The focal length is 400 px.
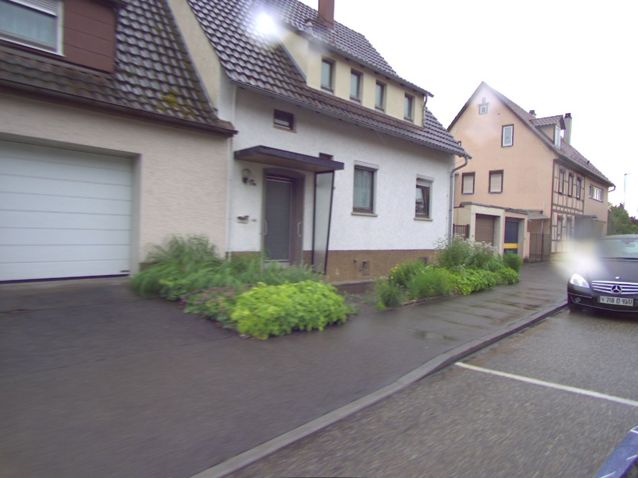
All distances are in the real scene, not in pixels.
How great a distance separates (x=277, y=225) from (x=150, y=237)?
3007 mm

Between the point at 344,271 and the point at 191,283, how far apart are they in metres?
5.18

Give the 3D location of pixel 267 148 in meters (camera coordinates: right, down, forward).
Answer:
(-1.00, -1.68, 7.64)

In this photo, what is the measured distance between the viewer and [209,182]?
26.1 ft

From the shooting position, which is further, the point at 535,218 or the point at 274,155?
the point at 535,218

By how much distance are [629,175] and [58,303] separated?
172ft

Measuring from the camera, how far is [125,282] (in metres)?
6.72

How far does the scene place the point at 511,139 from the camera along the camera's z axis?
2420 cm

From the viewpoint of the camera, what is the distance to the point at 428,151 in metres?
13.1

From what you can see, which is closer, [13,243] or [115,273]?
[13,243]

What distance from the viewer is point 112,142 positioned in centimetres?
674

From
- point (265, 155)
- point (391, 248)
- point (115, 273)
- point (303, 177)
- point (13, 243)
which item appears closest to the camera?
point (13, 243)

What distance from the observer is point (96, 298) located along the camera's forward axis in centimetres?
584

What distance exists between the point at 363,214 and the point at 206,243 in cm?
479

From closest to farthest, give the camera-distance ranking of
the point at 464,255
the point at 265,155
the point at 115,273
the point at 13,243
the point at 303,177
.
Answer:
the point at 13,243
the point at 115,273
the point at 265,155
the point at 303,177
the point at 464,255

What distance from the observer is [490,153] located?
26.1 meters

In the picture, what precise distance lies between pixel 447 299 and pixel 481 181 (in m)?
19.2

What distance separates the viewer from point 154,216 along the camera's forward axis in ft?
23.8

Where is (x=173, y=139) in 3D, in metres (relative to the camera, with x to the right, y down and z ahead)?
(-2.73, -1.80, 7.45)

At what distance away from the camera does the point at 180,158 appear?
7.57m

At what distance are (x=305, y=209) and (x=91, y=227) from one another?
14.9ft

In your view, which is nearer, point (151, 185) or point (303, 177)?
point (151, 185)

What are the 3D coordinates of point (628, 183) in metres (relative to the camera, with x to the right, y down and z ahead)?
(33.22, -5.81, 41.96)
